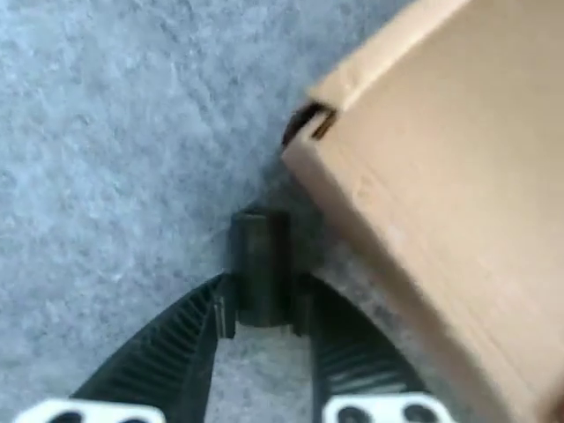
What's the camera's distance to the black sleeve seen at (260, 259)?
Roughly 4.4 inches.
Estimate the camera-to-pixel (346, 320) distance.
Roughly 4.0 inches.
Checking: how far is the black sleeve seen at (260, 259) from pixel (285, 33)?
Roughly 2.8 inches.
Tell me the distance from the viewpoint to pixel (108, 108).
Roughly 4.9 inches.
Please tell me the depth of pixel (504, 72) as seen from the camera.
Roughly 4.5 inches.
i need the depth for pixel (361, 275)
Roughly 5.2 inches.
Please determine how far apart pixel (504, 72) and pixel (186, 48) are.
Roughly 3.7 inches.
